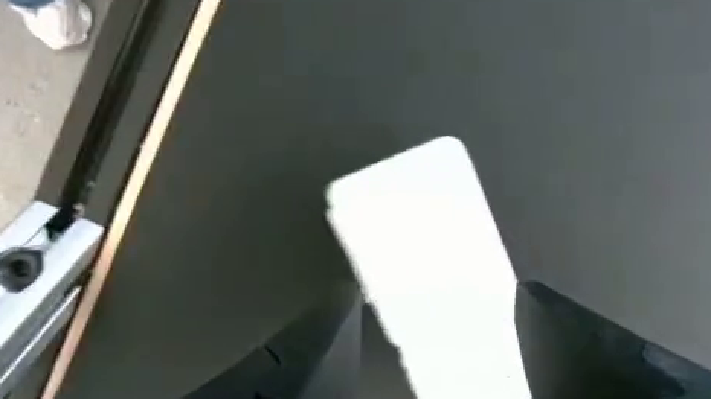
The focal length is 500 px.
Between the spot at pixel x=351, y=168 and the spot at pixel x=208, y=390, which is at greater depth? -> the spot at pixel x=351, y=168
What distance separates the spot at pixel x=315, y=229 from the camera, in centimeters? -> 13.1 centimeters
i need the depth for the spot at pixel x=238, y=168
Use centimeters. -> 13.1 centimeters
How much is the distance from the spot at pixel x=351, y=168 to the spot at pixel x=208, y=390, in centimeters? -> 7.6 centimeters
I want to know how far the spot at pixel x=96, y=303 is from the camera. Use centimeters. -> 13.2 centimeters
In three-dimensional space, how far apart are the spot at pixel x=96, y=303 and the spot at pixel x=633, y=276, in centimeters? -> 14.4 centimeters
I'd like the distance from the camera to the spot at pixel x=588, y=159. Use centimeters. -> 13.1 centimeters
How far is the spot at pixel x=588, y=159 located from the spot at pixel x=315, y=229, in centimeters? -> 7.6 centimeters
